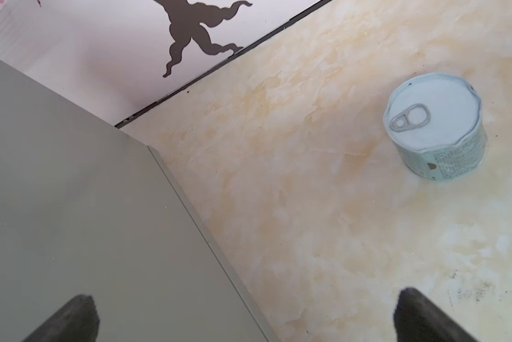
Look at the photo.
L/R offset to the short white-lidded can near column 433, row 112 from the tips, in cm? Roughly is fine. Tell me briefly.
17 centimetres right or so.
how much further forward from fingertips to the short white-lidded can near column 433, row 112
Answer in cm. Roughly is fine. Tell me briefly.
18 centimetres ahead.
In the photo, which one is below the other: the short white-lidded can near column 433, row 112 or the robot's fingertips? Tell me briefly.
In the photo, the robot's fingertips are below the short white-lidded can near column 433, row 112.
